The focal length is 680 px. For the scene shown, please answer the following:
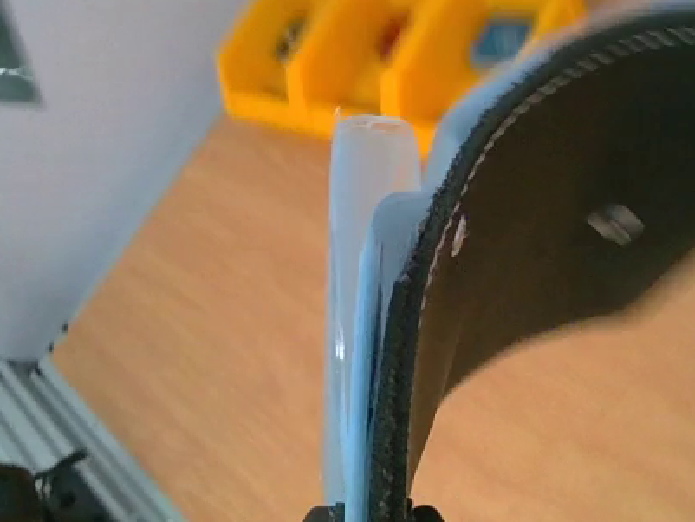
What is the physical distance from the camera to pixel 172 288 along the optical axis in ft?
2.41

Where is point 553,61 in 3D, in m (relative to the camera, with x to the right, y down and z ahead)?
(0.029, -0.028, 0.095)

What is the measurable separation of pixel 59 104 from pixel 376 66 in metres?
0.36

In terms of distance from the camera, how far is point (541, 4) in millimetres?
603

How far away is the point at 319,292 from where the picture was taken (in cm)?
63.0

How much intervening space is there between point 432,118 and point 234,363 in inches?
11.53

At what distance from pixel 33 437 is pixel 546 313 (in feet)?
2.38

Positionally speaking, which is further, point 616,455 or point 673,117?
point 616,455

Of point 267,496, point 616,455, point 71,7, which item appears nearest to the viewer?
point 616,455

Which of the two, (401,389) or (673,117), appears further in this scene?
(673,117)

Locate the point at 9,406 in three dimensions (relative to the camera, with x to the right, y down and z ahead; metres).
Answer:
(-0.391, 0.169, 0.788)

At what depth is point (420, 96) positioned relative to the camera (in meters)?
0.61

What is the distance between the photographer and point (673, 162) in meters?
0.12

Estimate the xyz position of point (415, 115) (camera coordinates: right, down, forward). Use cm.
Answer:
(6.1, -12.9, 61.5)

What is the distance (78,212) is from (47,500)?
345 millimetres

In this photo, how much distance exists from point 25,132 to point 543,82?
77.5cm

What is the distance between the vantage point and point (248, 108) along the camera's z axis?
74.6 cm

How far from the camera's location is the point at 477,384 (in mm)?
510

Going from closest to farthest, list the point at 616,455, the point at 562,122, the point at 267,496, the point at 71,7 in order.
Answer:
the point at 562,122 → the point at 616,455 → the point at 267,496 → the point at 71,7

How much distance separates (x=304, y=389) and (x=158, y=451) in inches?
6.57

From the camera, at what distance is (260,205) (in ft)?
2.37

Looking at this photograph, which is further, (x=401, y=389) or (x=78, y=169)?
(x=78, y=169)

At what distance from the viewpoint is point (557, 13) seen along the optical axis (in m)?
0.54
